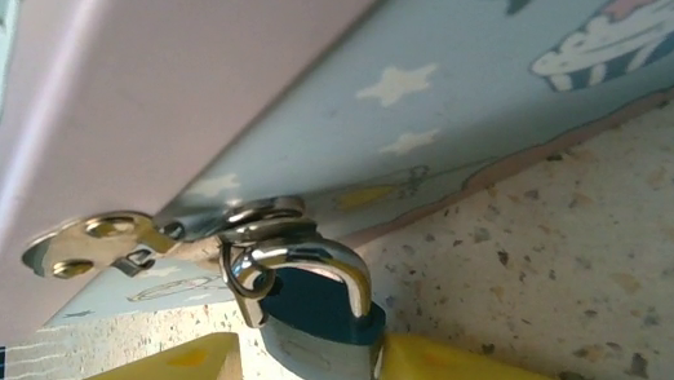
Prompt: fingers to the padlock at pixel (318,318) how far
Give it in millimeters. Number only.
Response: 8

Prompt: Please give the three-axis offset from the jaws to the silver hasp at pixel (102,233). Give it in millimeters.
Response: 26 to the left, 38 up, 16 back

Prompt: Is the light-blue Cinnamoroll tin at pixel (226,25) inside 30 millimeters of the manipulator's finger tips?
Response: nope

